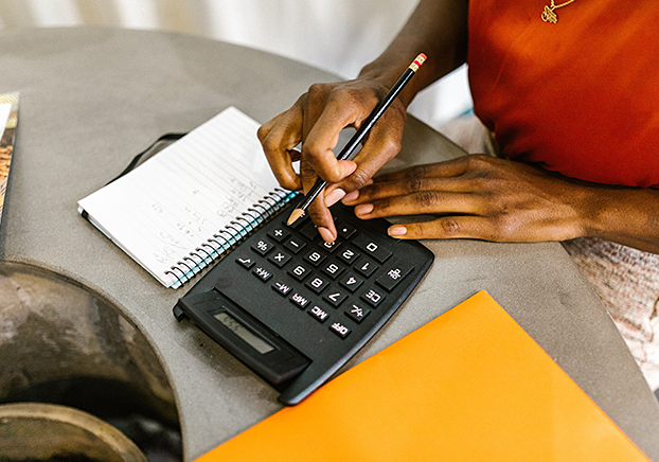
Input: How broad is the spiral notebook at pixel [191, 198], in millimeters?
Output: The spiral notebook at pixel [191, 198]: about 92 mm.
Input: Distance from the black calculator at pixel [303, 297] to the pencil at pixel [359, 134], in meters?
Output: Close to 0.131 m.
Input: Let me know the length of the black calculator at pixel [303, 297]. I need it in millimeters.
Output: Somewhere around 172 mm.
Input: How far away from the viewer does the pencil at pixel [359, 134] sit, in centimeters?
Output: About 44.9 cm.
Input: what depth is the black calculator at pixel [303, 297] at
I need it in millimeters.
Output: The camera is 402 mm from the black calculator at pixel [303, 297].
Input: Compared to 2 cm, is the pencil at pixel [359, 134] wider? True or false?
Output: false
